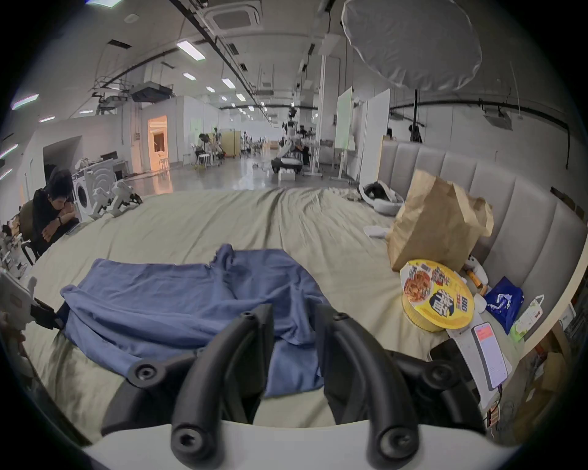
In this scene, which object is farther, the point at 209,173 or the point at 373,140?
the point at 209,173

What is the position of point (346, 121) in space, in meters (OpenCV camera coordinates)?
(1.132, -2.486, 3.152)

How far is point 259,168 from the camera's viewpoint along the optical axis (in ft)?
14.689

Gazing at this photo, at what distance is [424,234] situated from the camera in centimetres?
30.7

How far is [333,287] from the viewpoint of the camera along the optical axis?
337 millimetres

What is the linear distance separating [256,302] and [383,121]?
9.342 feet

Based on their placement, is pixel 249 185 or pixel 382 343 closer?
pixel 382 343

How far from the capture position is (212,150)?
5119 mm

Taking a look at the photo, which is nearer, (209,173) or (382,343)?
(382,343)

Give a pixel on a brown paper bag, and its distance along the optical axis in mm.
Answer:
(436, 222), 286 mm

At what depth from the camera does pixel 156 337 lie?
19.2cm

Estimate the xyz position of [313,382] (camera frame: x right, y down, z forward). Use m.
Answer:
(0.026, 0.196, 0.177)

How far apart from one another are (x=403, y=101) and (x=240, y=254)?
30.962 feet

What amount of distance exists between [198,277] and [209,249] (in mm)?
104

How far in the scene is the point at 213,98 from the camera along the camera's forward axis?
202.21 inches

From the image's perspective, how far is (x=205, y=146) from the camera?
489.3 cm

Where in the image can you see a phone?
[491, 353]

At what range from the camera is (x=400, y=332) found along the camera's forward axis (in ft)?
0.785

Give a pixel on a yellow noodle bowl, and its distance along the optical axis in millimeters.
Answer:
(436, 296), 241 millimeters

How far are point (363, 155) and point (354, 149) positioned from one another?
0.354 meters
